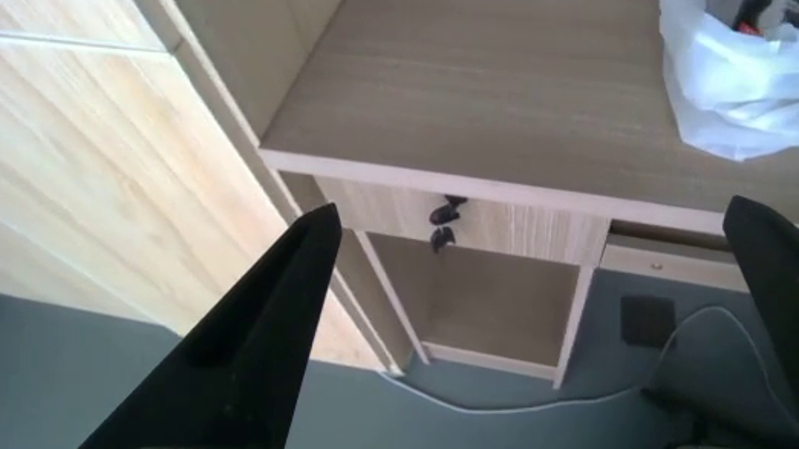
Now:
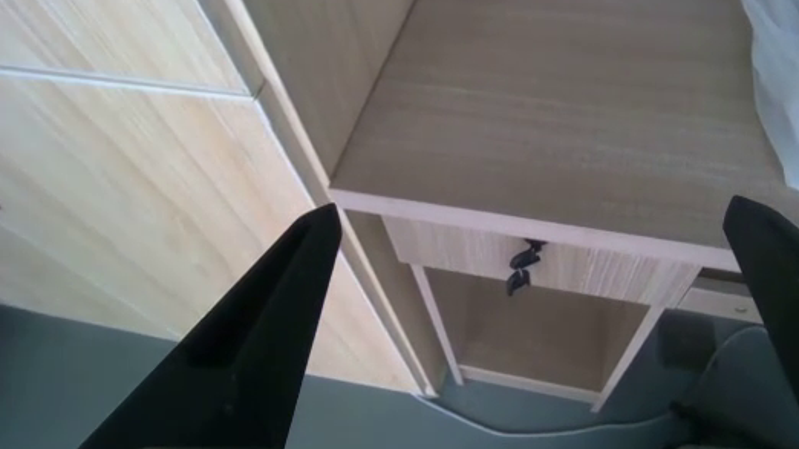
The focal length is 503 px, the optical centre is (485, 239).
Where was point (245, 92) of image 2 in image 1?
[161, 48]
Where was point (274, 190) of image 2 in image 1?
[207, 150]
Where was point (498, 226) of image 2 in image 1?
[419, 182]
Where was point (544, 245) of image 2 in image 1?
[464, 202]
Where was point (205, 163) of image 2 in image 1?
[140, 123]
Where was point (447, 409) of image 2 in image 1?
[414, 388]
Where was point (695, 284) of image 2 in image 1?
[610, 240]
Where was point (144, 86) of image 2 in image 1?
[71, 45]
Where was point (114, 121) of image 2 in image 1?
[50, 82]
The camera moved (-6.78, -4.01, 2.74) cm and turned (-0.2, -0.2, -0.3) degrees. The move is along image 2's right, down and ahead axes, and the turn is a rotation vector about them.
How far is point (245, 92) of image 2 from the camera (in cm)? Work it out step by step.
Same point in image 1: (161, 48)
Lens distortion: small
With the camera's turn undone = (161, 48) rotated by (0.2, 0.2, 0.3) degrees = (164, 45)
Parallax in x = 164 - 245 = -81 px
Pixels from centre = 164 - 485 = -321 px
Depth = (focal length * move right - pixels from centre * move ahead) / parallax = (503 * (-6.78) - (-321) * 2.74) / (-81) = (-3410.34 - (-879.54)) / (-81) = -2530.8 / (-81) = 31.2 cm
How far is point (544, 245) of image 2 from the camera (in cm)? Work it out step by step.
Same point in image 1: (464, 202)
Lens distortion: small
With the camera's turn undone = (464, 202) rotated by (0.2, 0.2, 0.3) degrees = (466, 200)
Parallax in x = 466 - 544 = -78 px
Pixels from centre = 466 - 485 = -19 px
Depth = (focal length * move right - pixels from centre * move ahead) / parallax = (503 * (-6.78) - (-19) * 2.74) / (-78) = (-3410.34 - (-52.06)) / (-78) = -3358.28 / (-78) = 43.1 cm
